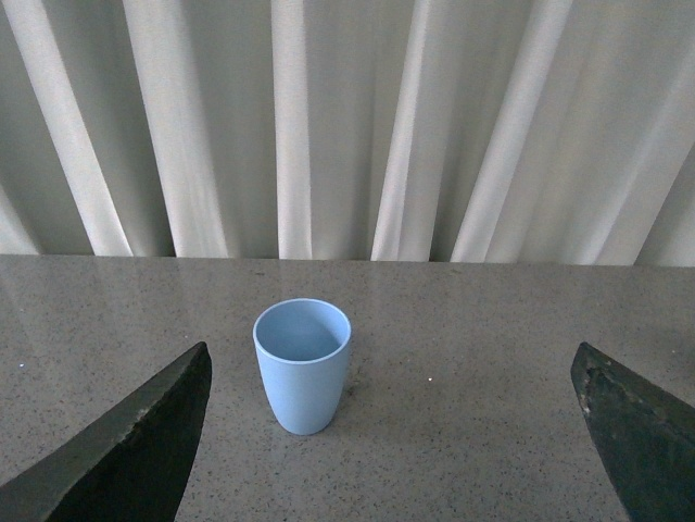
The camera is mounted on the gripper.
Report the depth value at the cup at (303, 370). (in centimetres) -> Roughly 31.7 centimetres from the viewpoint.
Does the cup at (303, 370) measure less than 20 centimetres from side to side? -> Yes.
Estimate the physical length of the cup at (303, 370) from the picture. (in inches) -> Around 4.7 inches long.
